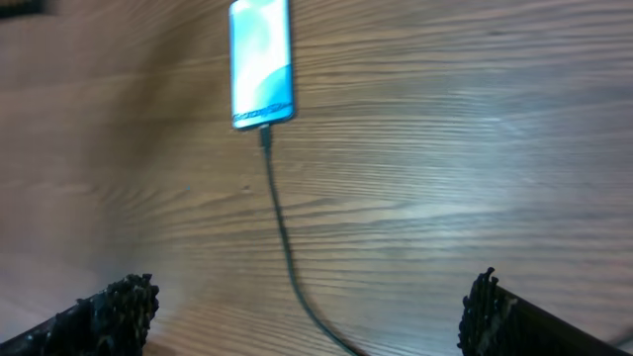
The distance from the camera to the spot at pixel (276,319) comes out to 12.4 inches.
From the lens, the spot at pixel (373,238) is about 11.2 inches away.
In terms of distance to the camera, between the spot at pixel (238,38) and the spot at pixel (377,142) the larger belongs to the spot at pixel (238,38).
